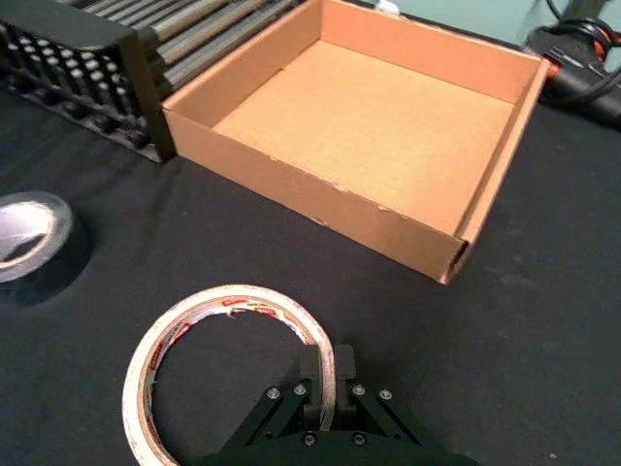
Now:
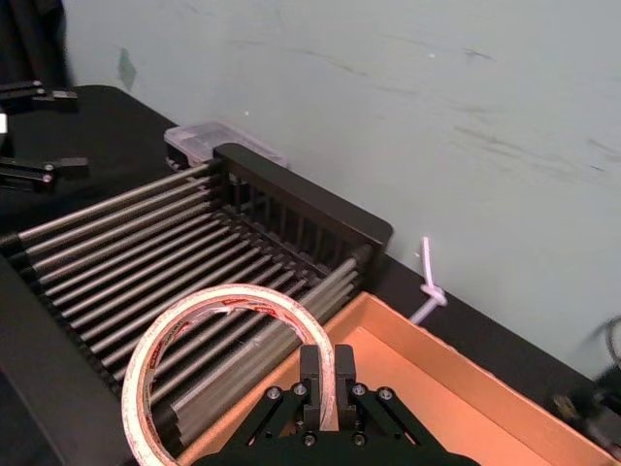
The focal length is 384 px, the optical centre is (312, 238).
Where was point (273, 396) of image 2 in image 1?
on the gripper
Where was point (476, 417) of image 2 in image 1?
[433, 80]
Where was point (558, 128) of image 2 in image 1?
out of view
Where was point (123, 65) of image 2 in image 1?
out of view
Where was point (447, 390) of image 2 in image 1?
[407, 68]
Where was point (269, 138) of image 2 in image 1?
out of view
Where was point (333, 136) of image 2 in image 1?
out of view
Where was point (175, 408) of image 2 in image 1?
[153, 27]
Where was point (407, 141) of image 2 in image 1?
out of view
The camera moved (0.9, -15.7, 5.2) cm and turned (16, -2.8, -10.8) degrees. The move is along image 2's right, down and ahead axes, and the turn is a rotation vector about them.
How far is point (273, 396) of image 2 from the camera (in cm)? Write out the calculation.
Match in image 1: it moves with the camera, so can't triangulate
Depth by eye ≈ 14.9 cm
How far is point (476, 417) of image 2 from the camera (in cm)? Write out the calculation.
Match in image 1: (433, 80)
Lens distortion: small
Without the rotation = (433, 80) rotated by (-16, 2.8, 10.8) degrees = (462, 218)
Parallax in y = 218 − 417 = -199 px
Pixels from centre = 218 − 238 = -20 px
Depth = (focal length × move down − pixels from centre × move ahead) ÷ parallax = (384 × (-15.7) − (-20) × 5.2) ÷ (-199) = (-6028.8 − (-104)) ÷ (-199) = -5924.8 ÷ (-199) = 29.8 cm
